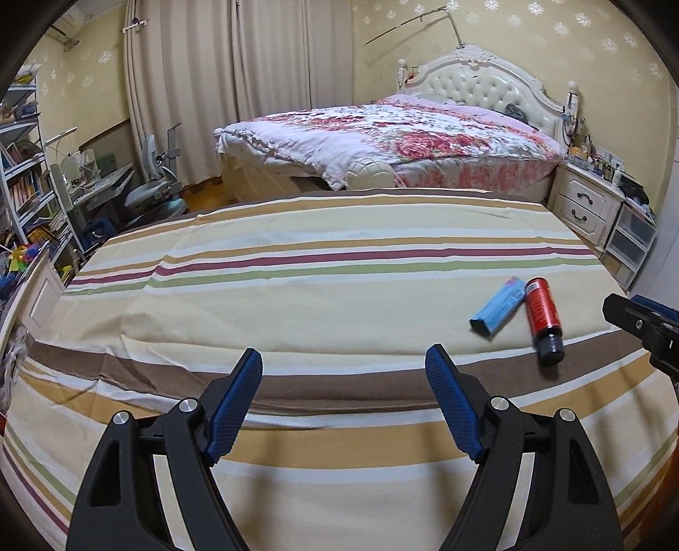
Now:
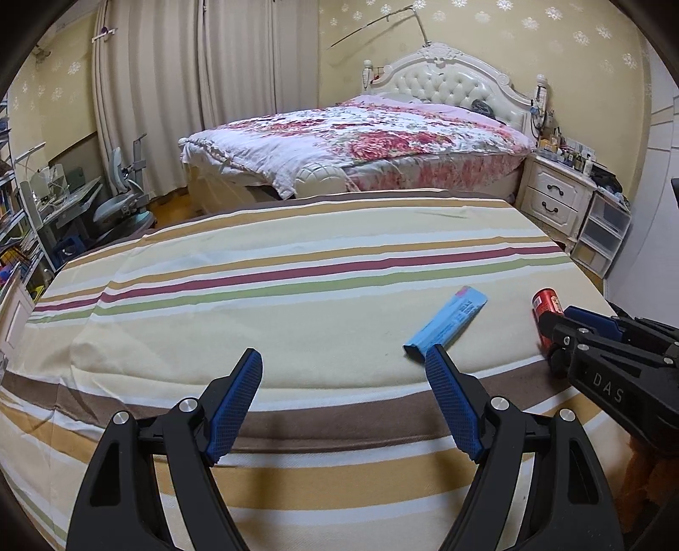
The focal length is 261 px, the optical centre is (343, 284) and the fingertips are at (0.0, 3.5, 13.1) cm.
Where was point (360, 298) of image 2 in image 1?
[427, 280]
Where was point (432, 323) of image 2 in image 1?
[491, 304]
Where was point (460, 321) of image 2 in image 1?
[512, 304]
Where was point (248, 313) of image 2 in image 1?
[323, 288]
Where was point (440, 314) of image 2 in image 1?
[496, 298]
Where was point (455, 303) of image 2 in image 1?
[507, 289]
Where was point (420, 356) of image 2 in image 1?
[485, 330]
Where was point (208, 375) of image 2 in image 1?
[286, 343]
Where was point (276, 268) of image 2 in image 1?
[345, 250]
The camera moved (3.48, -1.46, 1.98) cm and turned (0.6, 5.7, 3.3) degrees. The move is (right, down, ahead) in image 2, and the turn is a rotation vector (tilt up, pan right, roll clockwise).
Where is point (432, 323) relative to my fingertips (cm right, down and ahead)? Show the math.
In image 1: (491, 304)
Lens distortion: too large to triangulate
Estimated depth: about 15.9 cm
Right of the camera: about 5.7 cm
Down from the camera: about 2.5 cm
From the fingertips = (right, down, depth) - fingertips = (5.7, 2.5, 15.9) - (0.0, 3.5, 13.1) = (5.7, -1.0, 2.8) cm
Would closing now pinch that exact spot? no
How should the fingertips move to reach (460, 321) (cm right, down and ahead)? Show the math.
In image 1: (512, 304)
Lens distortion: noticeable, but triangulation still works here
Without the rotation = (512, 304) rotated by (-0.6, -5.7, -3.3) degrees = (478, 297)
Parallax in y = 297 - 321 = -24 px
Pixels from centre = 297 - 284 = 13 px
Depth = (focal length * move down - pixels from centre * move ahead) / parallax = (261 * (-1.46) - 13 * 1.98) / (-24) = (-381.06 - 25.74) / (-24) = -406.8 / (-24) = 16.9 cm
Right of the camera: about 8.3 cm
Down from the camera: about 2.6 cm
From the fingertips = (right, down, depth) - fingertips = (8.3, 2.6, 16.9) - (0.0, 3.5, 13.1) = (8.3, -0.9, 3.8) cm
Would closing now pinch that exact spot? no
